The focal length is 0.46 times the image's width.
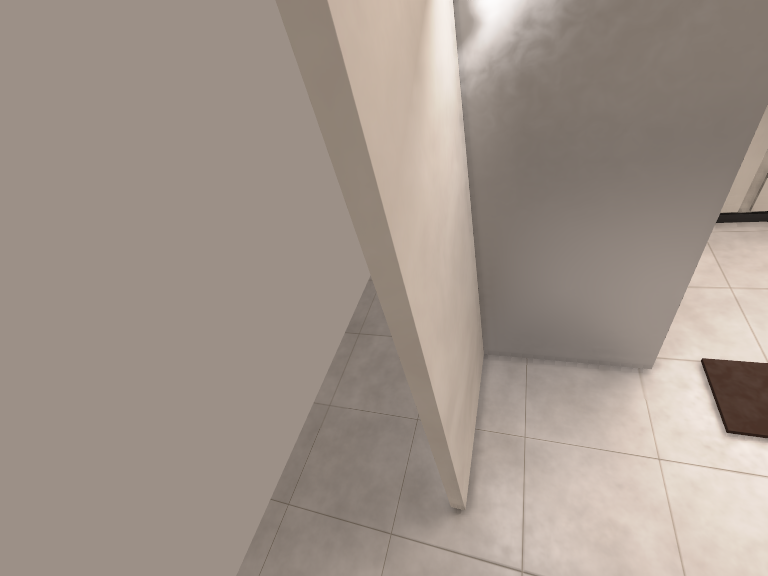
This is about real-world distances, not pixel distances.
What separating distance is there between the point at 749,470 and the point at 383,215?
1.78m

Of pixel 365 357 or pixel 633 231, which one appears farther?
pixel 365 357

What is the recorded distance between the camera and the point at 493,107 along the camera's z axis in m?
1.12

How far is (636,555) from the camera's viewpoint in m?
1.27

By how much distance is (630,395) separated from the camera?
1.66 m

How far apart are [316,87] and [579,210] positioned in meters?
1.13

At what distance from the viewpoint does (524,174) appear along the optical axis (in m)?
1.24

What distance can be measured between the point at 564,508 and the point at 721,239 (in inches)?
75.59

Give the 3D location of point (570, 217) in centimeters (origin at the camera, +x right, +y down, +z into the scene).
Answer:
(66.7, -25.2, 130.5)

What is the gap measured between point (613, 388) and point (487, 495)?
0.78 meters

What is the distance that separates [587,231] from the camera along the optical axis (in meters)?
1.32

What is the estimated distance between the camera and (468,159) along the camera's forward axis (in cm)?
126.0

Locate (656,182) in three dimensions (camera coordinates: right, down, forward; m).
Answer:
(0.854, -0.331, 1.144)

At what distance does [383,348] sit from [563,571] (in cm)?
127.9

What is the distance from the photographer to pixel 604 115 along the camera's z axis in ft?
3.47

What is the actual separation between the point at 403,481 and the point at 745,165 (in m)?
2.50

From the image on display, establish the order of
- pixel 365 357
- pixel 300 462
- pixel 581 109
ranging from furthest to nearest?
pixel 365 357, pixel 300 462, pixel 581 109

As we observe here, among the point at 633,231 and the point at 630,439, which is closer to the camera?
the point at 633,231

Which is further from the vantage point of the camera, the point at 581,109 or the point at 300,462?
the point at 300,462

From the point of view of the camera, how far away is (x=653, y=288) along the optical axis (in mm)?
1414

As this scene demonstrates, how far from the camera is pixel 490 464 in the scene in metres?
1.59

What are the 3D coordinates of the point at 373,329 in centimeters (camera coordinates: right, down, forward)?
(-6.7, 26.5, 232.7)

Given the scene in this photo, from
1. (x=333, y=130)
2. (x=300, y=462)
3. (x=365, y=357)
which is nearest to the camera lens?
(x=333, y=130)
